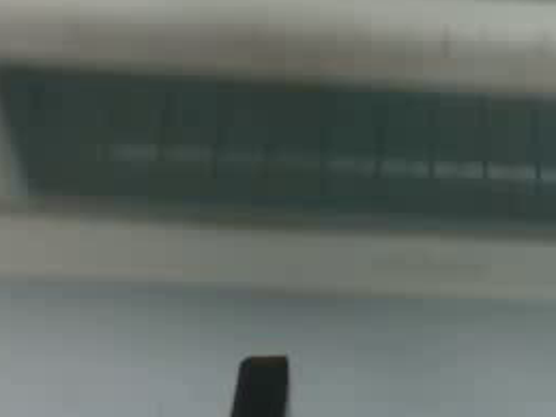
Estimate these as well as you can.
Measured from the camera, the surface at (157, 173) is 22.5 in away.
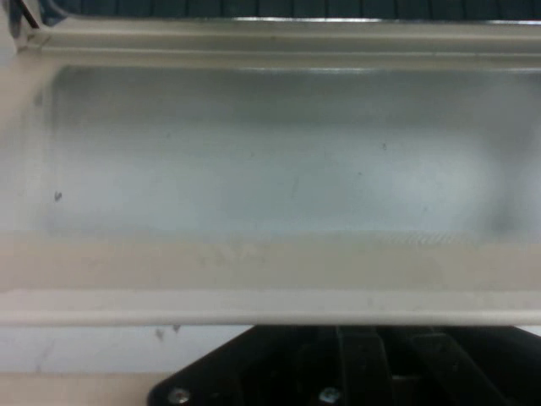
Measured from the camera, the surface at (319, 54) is 14.6 in away.
